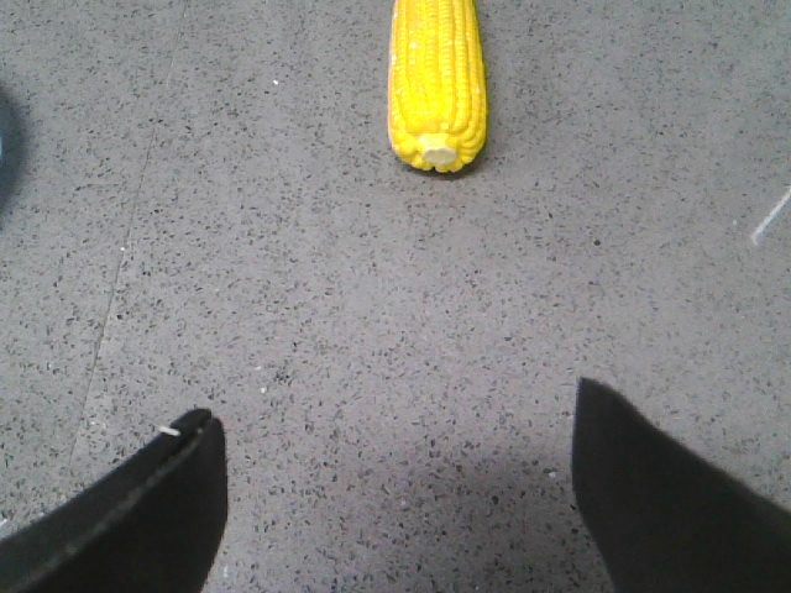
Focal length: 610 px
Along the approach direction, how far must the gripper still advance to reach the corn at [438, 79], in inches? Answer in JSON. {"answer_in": 8.7}
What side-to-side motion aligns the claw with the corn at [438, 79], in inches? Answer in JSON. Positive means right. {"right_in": 0.7}
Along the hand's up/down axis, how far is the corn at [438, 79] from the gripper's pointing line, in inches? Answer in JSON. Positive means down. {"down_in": -2.3}
